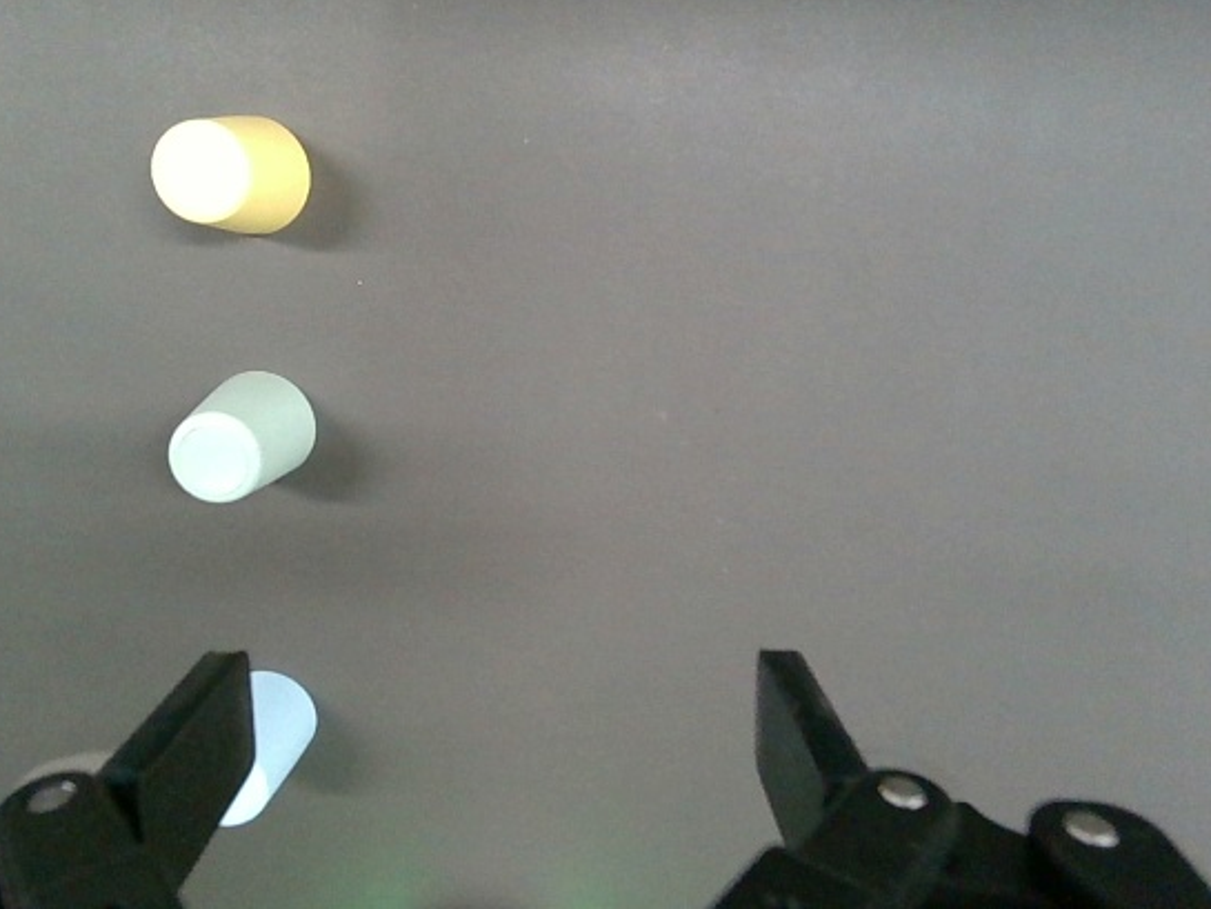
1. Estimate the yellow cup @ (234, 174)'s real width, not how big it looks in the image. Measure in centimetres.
6.4 cm.
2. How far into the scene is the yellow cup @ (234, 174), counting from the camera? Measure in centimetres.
47.4 cm.
